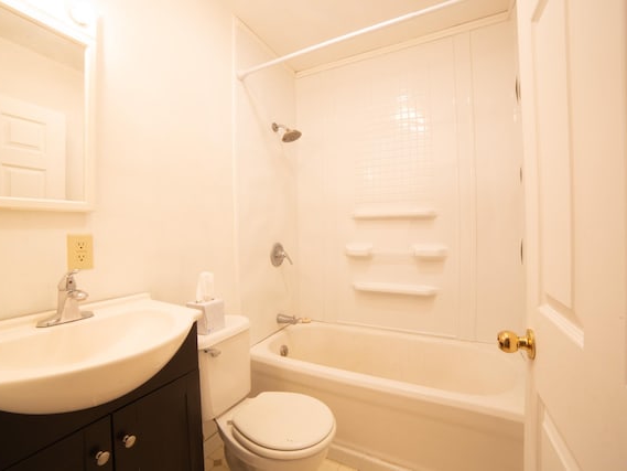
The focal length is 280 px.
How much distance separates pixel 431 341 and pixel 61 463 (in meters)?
1.84

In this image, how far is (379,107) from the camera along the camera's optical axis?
79.7 inches

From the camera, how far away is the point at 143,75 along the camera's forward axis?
3.81 ft

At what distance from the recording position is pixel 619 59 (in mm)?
334

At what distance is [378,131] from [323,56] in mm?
710

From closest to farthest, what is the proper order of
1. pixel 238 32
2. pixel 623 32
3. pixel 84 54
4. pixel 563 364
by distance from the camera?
pixel 623 32 → pixel 563 364 → pixel 84 54 → pixel 238 32

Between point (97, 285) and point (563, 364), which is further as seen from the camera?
point (97, 285)

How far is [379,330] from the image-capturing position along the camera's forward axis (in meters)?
2.04

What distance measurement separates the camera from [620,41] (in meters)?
0.33

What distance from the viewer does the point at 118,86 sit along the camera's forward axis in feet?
3.49

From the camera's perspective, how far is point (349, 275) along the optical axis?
2145mm

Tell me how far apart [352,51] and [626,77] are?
6.78 ft

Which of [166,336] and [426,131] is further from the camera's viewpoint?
[426,131]

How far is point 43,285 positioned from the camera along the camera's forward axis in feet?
2.79

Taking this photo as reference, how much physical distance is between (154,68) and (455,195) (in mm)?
1811

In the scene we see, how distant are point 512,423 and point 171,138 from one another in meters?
1.85

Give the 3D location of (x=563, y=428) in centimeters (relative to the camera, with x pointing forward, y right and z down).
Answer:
(48, 41, 32)

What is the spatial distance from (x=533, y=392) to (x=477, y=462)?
79 cm

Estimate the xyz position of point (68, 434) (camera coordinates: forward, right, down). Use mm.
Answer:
(572, -526, 425)

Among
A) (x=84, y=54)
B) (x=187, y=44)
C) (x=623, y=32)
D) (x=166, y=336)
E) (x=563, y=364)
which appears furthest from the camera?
(x=187, y=44)

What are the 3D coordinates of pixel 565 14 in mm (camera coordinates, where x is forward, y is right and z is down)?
(460, 399, -350)

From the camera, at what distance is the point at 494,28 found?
173 centimetres

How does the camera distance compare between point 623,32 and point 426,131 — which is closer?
point 623,32
